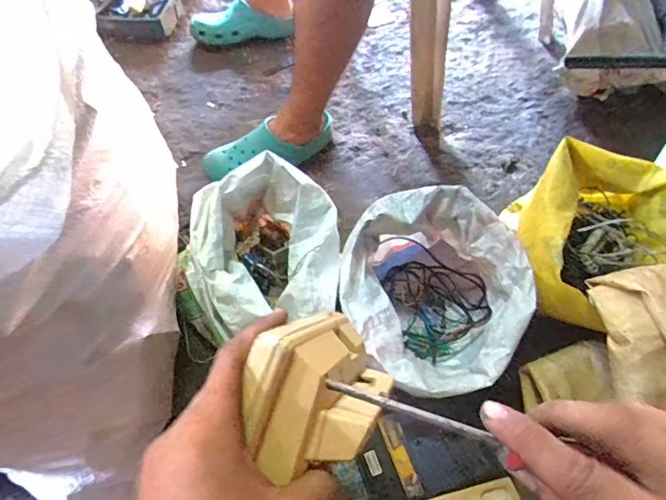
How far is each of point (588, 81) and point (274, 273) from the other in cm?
87.4

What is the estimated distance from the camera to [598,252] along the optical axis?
79.3 cm

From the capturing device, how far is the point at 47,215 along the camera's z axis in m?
0.377

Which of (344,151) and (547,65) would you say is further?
(547,65)

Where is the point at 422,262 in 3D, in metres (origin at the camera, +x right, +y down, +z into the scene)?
(0.160, 0.022, 0.858)

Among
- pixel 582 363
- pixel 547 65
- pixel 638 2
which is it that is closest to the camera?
pixel 582 363

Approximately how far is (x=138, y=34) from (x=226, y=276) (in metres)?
0.931

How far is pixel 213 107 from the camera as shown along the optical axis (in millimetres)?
1174

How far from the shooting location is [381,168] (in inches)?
40.89

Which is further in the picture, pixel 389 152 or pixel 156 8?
pixel 156 8

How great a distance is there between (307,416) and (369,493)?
48.7 cm

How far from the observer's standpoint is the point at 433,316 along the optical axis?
2.716ft

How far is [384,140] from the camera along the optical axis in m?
1.090

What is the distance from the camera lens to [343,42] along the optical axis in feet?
2.667

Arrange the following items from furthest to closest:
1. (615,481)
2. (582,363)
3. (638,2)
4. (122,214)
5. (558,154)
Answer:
1. (638,2)
2. (558,154)
3. (582,363)
4. (122,214)
5. (615,481)

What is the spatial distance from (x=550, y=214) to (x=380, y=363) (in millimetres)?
347

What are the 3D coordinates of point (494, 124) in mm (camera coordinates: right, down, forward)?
(376, -293, 1119)

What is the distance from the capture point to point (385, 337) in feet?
2.216

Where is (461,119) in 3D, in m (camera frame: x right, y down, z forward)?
(0.296, -0.300, 1.104)

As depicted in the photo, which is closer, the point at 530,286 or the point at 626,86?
the point at 530,286

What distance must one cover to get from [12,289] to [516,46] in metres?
1.276

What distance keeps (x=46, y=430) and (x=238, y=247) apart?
0.360 meters

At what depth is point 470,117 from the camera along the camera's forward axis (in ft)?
3.645
